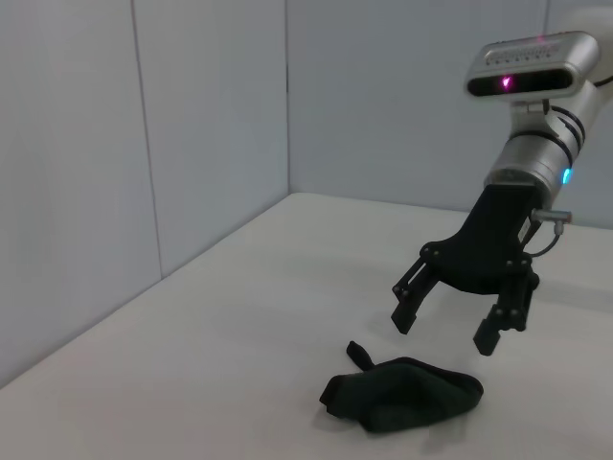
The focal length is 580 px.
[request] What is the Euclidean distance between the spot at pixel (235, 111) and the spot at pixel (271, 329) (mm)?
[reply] 350 millimeters
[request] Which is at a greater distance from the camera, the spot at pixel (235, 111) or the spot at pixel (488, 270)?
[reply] the spot at pixel (235, 111)
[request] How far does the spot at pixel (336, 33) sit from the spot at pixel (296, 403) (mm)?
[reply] 621 millimeters
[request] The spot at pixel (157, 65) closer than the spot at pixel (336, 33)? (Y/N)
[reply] Y
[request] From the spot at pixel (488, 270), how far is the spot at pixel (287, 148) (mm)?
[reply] 621 millimeters
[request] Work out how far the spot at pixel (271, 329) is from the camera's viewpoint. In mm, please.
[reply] 623 millimeters
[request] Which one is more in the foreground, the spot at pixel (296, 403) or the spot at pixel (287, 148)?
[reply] the spot at pixel (296, 403)
